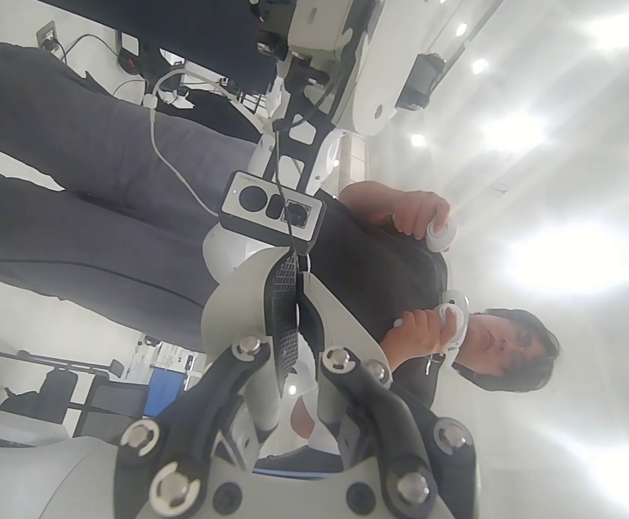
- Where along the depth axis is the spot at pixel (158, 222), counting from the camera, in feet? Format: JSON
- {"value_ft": 1.9}
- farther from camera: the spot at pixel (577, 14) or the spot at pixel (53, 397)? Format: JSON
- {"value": "spot at pixel (577, 14)"}
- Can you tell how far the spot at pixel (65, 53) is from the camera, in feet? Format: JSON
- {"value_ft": 4.5}
